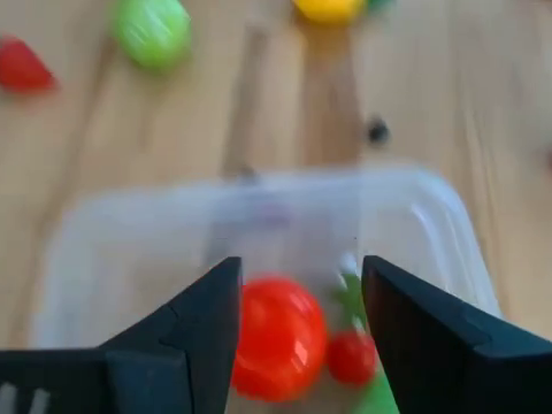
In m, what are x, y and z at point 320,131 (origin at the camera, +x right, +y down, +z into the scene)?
(0.029, -0.050, 0.248)

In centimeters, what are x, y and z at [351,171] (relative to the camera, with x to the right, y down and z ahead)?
(4.7, -2.2, 23.7)

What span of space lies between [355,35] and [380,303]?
0.25 metres

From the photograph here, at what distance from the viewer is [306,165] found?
0.780ft

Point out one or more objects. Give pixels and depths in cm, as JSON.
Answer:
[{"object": "tub", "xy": [265, 230], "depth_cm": 22.1}]

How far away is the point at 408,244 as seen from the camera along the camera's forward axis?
22.1 cm

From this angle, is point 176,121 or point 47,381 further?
point 176,121

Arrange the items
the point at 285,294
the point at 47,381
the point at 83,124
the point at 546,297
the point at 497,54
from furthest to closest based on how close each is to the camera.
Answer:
the point at 497,54, the point at 83,124, the point at 546,297, the point at 285,294, the point at 47,381

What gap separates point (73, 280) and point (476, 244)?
0.23 m

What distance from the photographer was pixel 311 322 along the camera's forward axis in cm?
16.1

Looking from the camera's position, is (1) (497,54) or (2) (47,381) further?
(1) (497,54)

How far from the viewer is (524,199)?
9.29 inches

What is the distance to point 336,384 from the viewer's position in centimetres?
19.0

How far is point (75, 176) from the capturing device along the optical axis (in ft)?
0.75

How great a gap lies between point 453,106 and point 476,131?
2.4cm

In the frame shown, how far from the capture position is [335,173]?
9.31 inches

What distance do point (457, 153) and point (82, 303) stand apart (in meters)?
0.25

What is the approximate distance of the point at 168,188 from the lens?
0.748 ft
